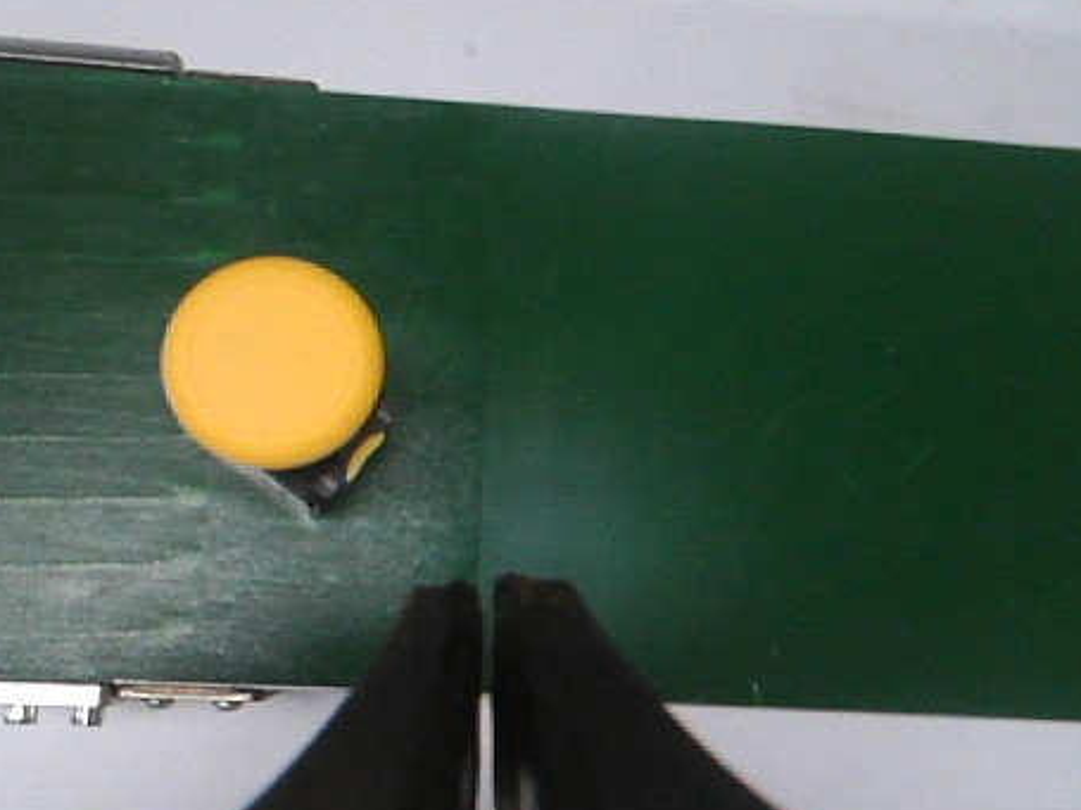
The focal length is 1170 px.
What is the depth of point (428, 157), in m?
0.294
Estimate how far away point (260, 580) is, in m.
0.269
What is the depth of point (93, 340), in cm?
27.7
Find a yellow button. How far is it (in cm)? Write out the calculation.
Position in the image: (274, 362)
Edges: (162, 363), (383, 363)
Size in pixels = 383 - 162 = 221 px
Real size ≈ 3.8 cm
Distance from the camera = focal length × real size / size in pixels = 1170 × 3.8 / 221 = 20.1 cm
